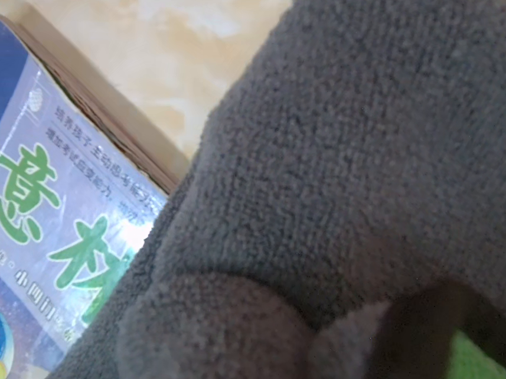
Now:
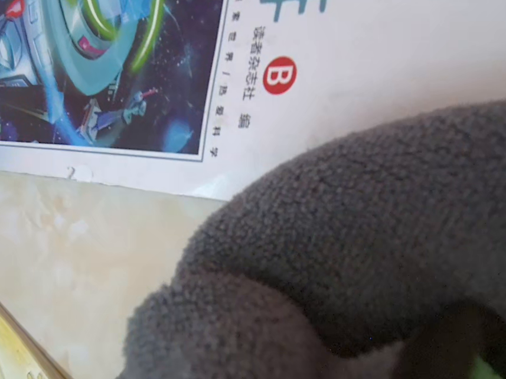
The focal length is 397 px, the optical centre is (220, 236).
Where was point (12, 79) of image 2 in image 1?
out of view
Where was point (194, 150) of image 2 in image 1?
out of view
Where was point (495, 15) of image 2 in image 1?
out of view
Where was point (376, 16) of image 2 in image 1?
out of view
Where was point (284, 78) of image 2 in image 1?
out of view
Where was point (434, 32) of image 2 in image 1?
out of view
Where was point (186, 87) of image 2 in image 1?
out of view
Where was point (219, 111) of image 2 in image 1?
out of view
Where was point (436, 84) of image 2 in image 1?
out of view
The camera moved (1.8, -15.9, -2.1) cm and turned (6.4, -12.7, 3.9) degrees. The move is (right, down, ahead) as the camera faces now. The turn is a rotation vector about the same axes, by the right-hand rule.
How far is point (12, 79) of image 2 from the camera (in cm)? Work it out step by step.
In image 1: out of view, so can't triangulate
Depth by eye: about 19.5 cm
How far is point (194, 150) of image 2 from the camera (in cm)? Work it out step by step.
In image 1: out of view, so can't triangulate
Depth by eye: about 13.9 cm
